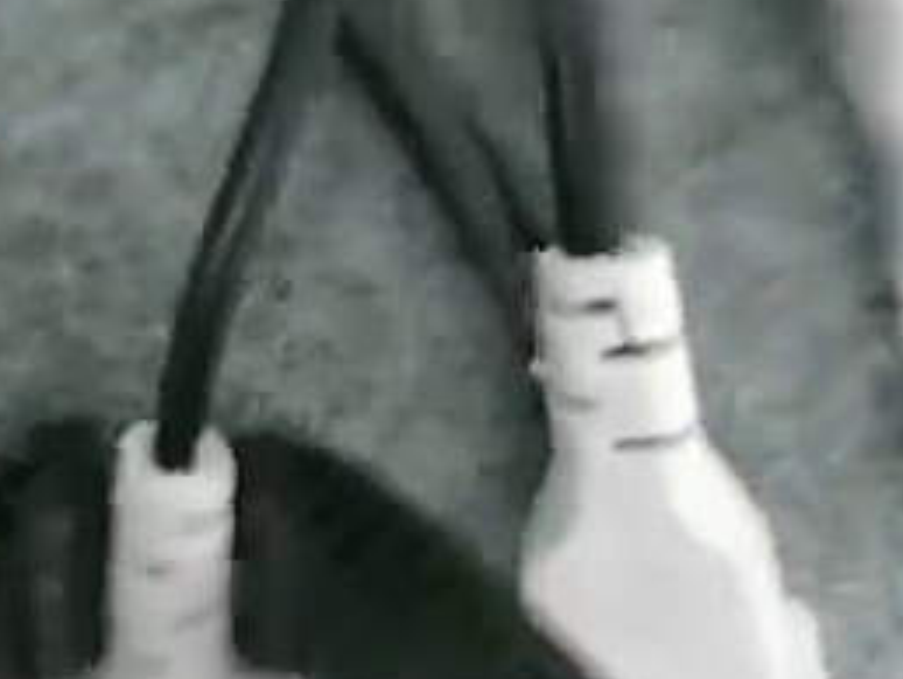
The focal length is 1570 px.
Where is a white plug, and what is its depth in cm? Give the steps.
Position in the image: (649, 558)
Opposite edges: (524, 559), (732, 476)
Apparent size = √((732 − 524)² + (559 − 476)²) = 224 px
True size ≈ 1.7 cm
Depth = focal length × true size / apparent size = 1570 × 1.7 / 224 = 11.9 cm
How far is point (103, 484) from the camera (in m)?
0.114
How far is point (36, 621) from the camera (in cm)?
11.2
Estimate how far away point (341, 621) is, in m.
0.105
